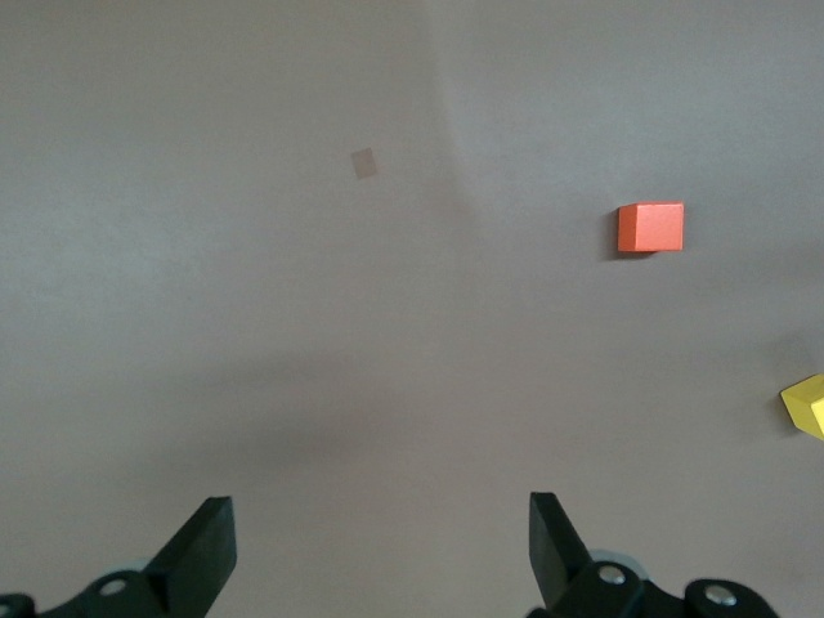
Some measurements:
In the wrist camera view, aligning the jaws with the orange cube takes a move of 24.8 centimeters right and 12.2 centimeters up.
